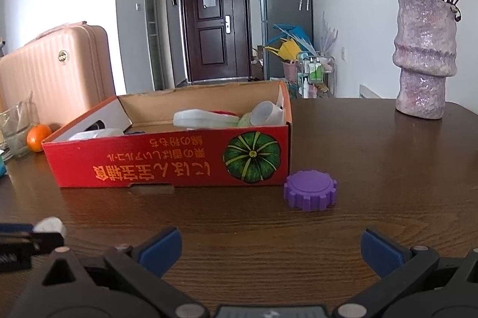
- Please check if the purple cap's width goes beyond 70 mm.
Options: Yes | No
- No
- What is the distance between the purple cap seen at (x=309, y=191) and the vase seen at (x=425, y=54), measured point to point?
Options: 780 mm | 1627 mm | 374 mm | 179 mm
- 374 mm
